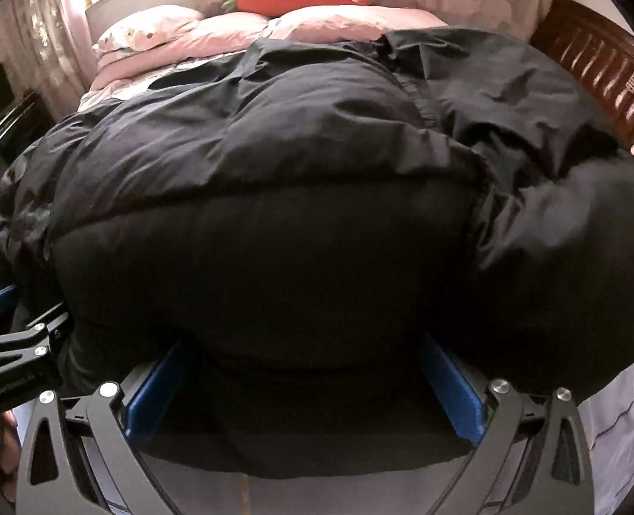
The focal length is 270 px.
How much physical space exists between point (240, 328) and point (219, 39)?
2.807 ft

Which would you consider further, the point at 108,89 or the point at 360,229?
the point at 108,89

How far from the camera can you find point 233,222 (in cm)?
7.0

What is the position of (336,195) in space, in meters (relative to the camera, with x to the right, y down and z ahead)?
(0.005, -0.017, 0.070)

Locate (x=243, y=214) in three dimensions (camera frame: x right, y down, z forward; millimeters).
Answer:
(-20, -12, 70)

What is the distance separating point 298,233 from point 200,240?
2.8 cm

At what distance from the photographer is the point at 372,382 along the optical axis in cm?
9.3

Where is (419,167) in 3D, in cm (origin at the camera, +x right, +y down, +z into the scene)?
(3.0, -2.6, 7.0)

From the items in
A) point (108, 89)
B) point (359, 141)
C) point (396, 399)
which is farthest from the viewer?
point (108, 89)

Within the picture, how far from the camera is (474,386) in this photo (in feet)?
0.227

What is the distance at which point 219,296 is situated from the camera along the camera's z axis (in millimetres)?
78

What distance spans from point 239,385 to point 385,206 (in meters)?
0.083

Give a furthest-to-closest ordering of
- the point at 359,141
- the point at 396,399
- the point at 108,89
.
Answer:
the point at 108,89 → the point at 396,399 → the point at 359,141

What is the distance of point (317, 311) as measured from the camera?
79 millimetres

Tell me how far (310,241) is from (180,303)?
4.9cm

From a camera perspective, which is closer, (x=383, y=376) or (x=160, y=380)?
(x=160, y=380)

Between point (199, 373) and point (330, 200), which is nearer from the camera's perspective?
point (330, 200)

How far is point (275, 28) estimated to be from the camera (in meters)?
0.528

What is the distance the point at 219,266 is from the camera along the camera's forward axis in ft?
0.239

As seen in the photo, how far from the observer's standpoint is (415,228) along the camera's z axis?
7.1 cm

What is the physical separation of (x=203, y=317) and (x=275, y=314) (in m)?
0.025

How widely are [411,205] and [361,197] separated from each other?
0.015 meters

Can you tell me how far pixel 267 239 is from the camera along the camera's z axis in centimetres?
6.9
